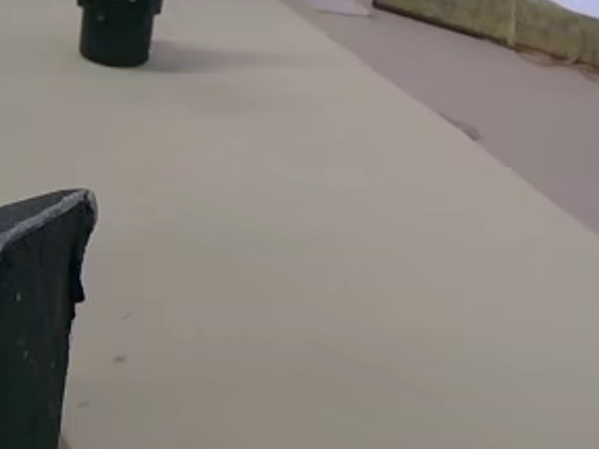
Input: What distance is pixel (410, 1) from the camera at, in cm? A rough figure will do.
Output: 78 cm.
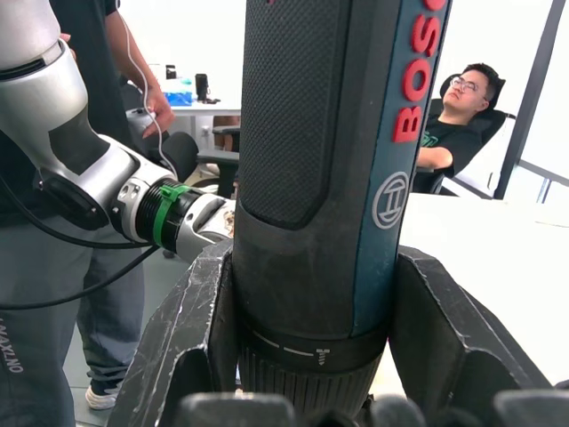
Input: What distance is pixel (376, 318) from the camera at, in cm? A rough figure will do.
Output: 8 cm.
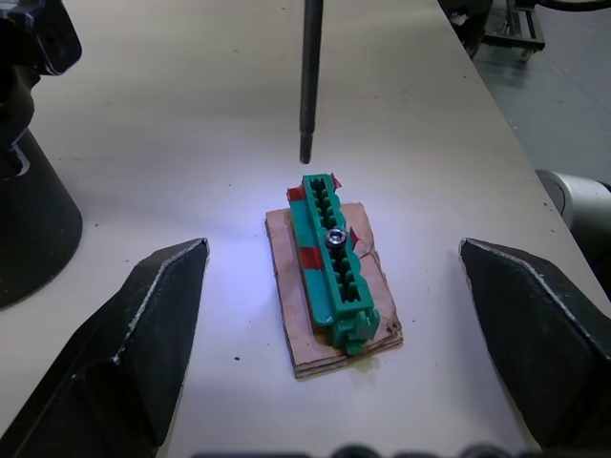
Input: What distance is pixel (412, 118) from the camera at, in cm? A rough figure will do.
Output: 16 cm.
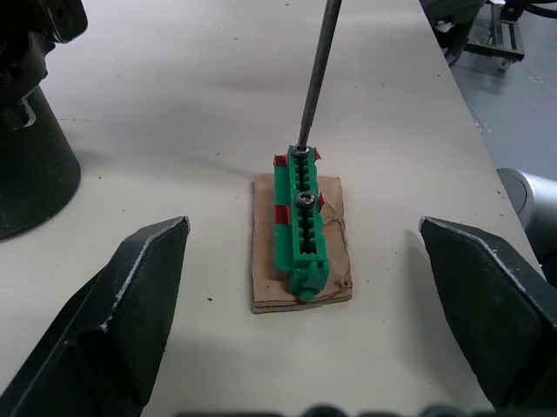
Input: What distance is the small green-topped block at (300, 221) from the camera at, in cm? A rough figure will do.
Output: 9 cm.
